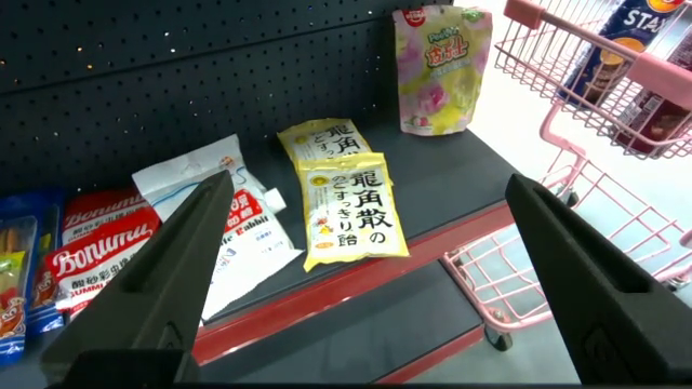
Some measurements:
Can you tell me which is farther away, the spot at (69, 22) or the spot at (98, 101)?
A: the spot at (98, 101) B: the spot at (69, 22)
A

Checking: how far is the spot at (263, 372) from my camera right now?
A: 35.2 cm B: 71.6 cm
B

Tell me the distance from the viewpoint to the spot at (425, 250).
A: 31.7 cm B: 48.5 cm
B

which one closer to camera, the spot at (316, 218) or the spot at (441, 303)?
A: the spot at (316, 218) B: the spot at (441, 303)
A

